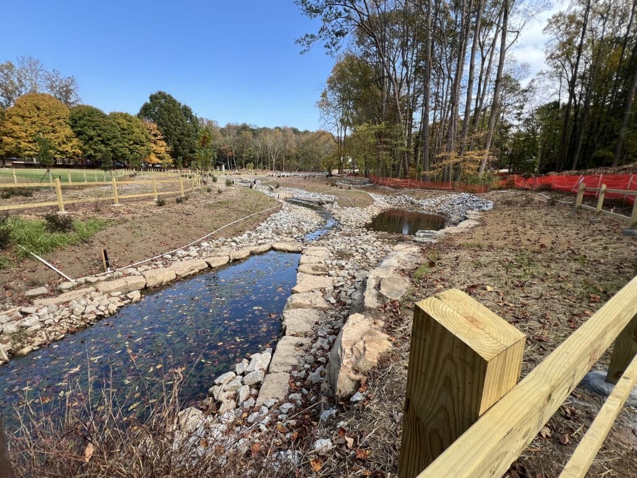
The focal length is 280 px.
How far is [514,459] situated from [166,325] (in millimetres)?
5549

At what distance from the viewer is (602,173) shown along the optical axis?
509 inches

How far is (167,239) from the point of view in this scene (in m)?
8.77

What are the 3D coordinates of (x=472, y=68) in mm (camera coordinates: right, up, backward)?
(9882, 10920, -18109)

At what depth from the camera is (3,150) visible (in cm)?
2758

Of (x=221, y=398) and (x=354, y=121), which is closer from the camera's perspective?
(x=221, y=398)

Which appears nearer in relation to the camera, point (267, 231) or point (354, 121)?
point (267, 231)

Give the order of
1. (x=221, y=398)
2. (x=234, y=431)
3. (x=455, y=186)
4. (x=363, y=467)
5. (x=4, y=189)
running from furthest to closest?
(x=455, y=186), (x=4, y=189), (x=221, y=398), (x=234, y=431), (x=363, y=467)

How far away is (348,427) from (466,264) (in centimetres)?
400

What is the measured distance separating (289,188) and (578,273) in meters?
23.8

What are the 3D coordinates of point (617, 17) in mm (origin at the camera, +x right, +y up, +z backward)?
(20460, 15180, -19312)

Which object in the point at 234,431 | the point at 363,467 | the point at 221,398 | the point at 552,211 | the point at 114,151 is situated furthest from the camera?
the point at 114,151

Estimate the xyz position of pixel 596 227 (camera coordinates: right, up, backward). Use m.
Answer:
(7.05, 0.29, -7.15)

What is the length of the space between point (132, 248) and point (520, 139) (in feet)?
139

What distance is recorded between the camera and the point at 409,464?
84 cm

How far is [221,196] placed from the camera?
50.5 feet

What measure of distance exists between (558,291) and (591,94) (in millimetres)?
27909

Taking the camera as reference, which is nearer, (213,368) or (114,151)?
(213,368)

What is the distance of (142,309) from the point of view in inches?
221

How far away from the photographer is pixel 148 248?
8023mm

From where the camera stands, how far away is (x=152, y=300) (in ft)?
19.5

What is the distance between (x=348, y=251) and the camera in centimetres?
874

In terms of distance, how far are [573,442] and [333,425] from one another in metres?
1.58
